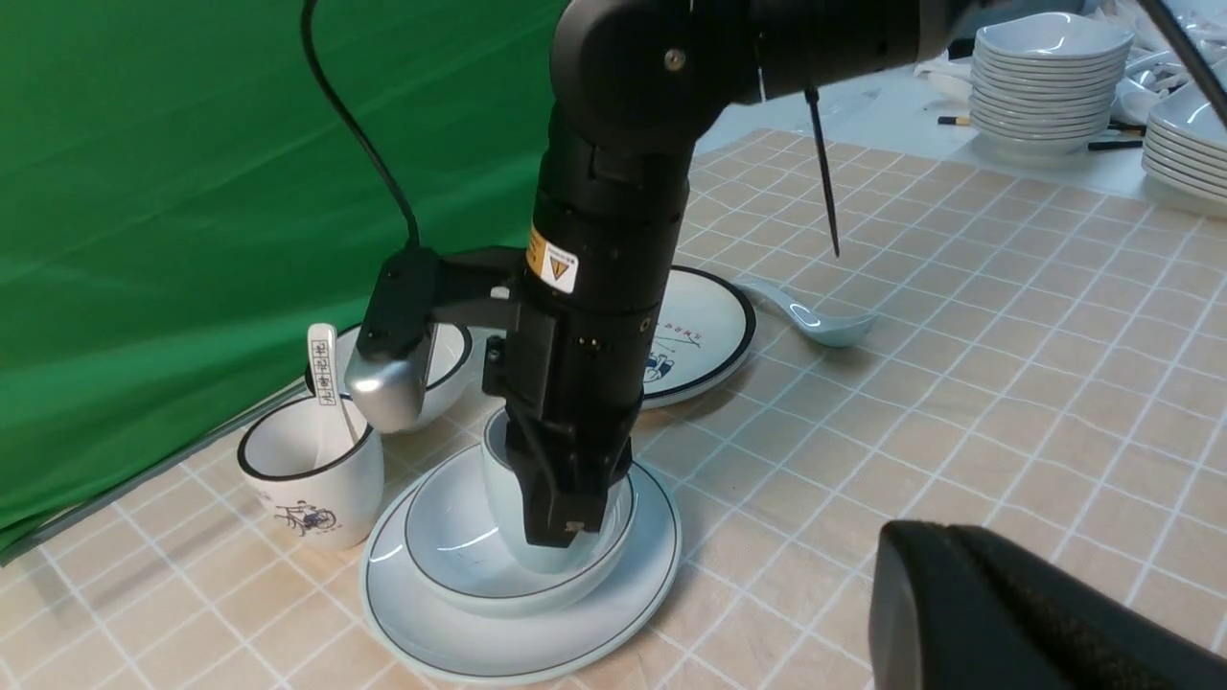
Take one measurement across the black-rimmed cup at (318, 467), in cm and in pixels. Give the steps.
Real span ≈ 9.4 cm
Endpoints: (278, 407), (366, 538)
Span in pixels = √((366 - 278)² + (538 - 407)²) = 158 px
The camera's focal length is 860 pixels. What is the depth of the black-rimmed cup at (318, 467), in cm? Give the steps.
Distance = focal length · real span / span in pixels = 860 · 9.4 / 158 = 51.2 cm
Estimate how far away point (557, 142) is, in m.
0.313
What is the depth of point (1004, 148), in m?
0.869
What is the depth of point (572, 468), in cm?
36.0
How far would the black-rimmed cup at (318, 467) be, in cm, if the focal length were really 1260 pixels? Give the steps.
Distance = focal length · real span / span in pixels = 1260 · 9.4 / 158 = 75.0 cm
